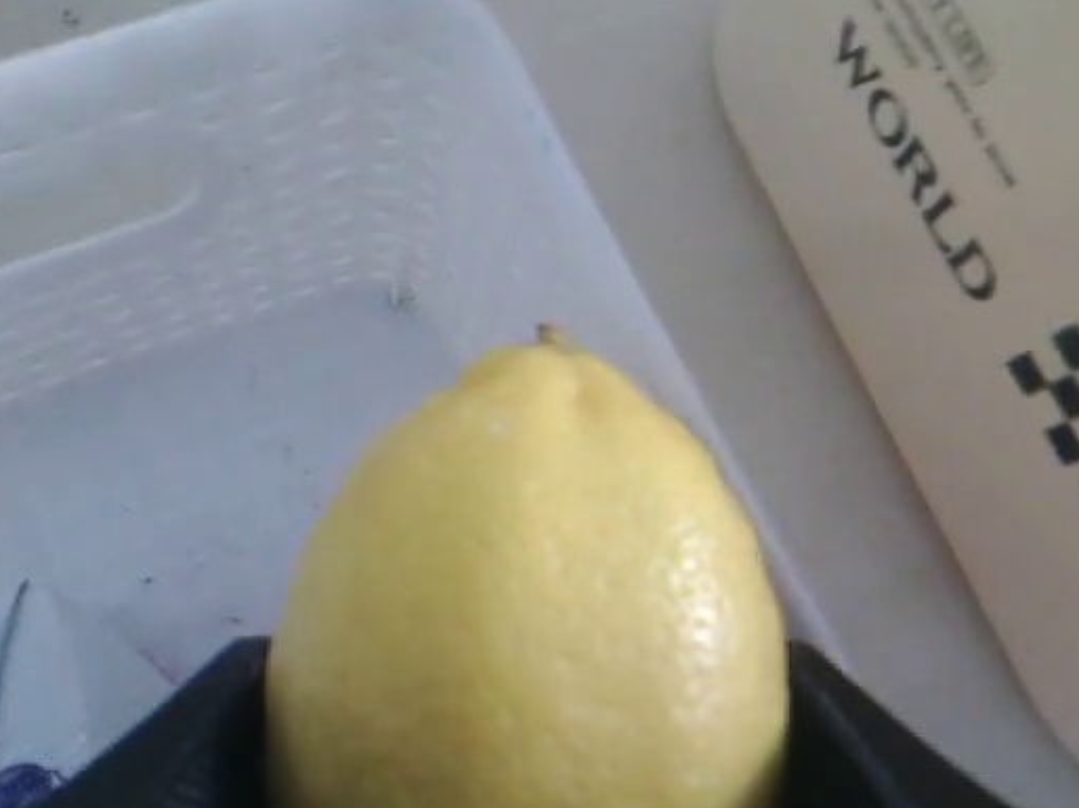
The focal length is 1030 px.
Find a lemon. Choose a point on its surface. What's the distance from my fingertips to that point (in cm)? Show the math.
Where the fingertips would meet: at (533, 713), depth: about 12.0 cm
Lemon: at (530, 706), depth: about 8.5 cm
Forward = object depth - fingertip depth = 8.5 - 12.0 = -3.5 cm
Right of the fingertips: about -0.1 cm
Down from the fingertips: about -1.0 cm
Distance = sqrt(forward^2 + right^2 + down^2) = sqrt((-3.5)^2 + (-0.1)^2 + (-1.0)^2) = 3.6 cm
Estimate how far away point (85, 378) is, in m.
0.209
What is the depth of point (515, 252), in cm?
16.1
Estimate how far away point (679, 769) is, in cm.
8.7
